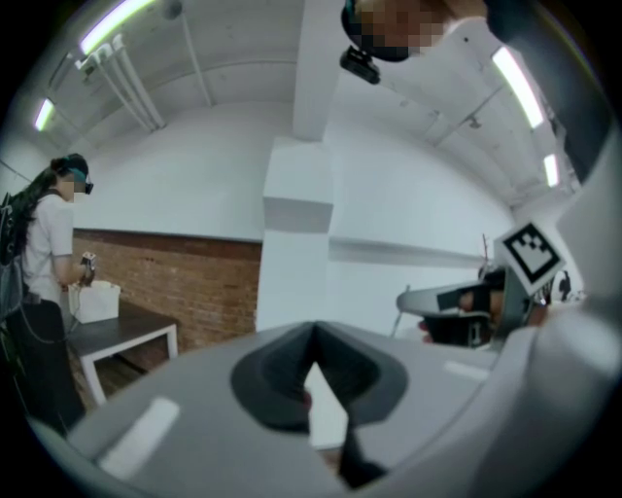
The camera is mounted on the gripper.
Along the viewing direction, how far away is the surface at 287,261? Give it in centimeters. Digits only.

87.2

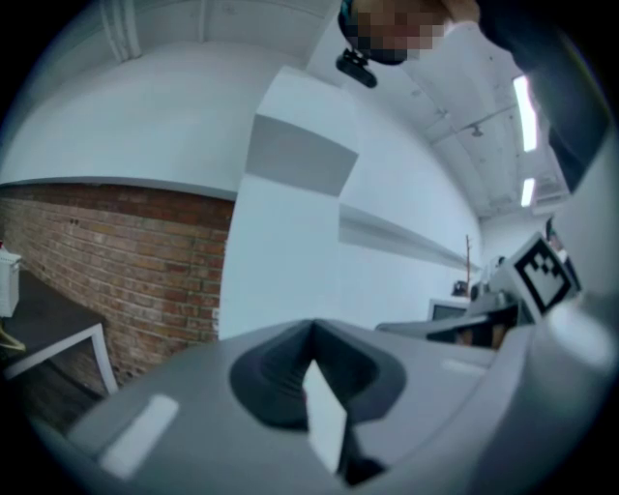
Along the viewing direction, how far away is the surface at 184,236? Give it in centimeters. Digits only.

52.5

